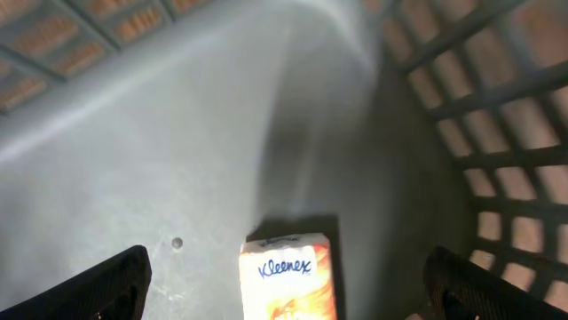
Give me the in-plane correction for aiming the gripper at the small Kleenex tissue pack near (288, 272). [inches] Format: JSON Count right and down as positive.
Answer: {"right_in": 0.1, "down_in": 2.0}
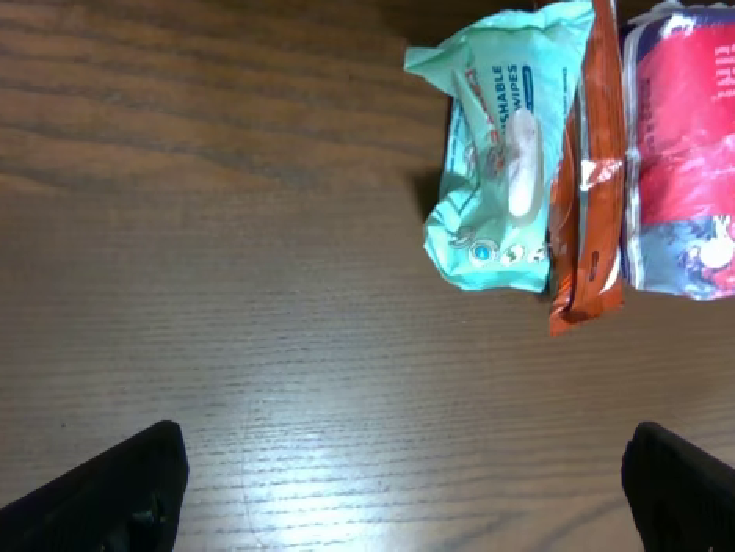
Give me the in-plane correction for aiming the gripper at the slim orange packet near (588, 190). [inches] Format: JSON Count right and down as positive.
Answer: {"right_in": 3.2, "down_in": -0.2}
